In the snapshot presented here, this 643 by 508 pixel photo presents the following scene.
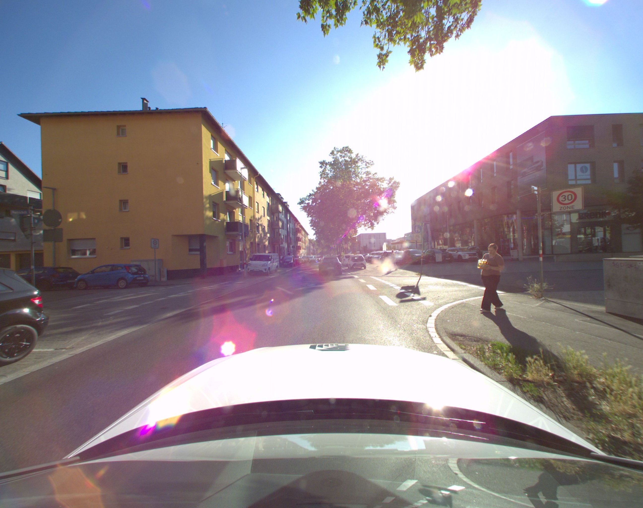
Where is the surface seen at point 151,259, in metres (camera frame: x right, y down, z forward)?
(-12.75, 0.51, 17.55)

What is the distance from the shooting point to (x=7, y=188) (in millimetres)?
27888

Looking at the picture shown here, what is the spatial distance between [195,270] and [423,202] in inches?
1762

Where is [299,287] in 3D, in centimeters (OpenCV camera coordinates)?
(-121, 156, 1081)

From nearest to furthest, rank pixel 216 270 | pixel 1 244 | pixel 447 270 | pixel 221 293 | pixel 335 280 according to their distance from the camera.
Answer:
pixel 221 293 < pixel 335 280 < pixel 447 270 < pixel 216 270 < pixel 1 244

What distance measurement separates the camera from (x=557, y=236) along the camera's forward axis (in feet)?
87.7

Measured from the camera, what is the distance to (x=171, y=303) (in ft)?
28.3

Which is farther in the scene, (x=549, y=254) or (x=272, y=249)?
(x=272, y=249)

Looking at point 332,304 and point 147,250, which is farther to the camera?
point 147,250

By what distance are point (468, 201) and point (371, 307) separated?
34.8 metres

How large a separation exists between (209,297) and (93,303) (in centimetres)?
442

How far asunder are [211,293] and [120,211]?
45.0 feet

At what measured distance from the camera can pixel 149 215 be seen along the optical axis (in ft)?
59.4

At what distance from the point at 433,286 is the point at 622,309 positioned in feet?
18.0

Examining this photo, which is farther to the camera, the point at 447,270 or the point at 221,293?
the point at 447,270

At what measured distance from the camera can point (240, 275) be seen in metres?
20.2

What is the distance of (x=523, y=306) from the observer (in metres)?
5.85

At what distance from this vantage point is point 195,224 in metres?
18.0

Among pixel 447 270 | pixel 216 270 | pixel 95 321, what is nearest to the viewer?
pixel 95 321

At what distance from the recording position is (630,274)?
182 inches

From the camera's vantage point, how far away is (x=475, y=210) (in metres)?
32.9

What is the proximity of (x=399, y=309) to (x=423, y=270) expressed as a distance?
1254 centimetres

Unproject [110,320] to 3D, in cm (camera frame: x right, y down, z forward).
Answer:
(-589, 183, 655)
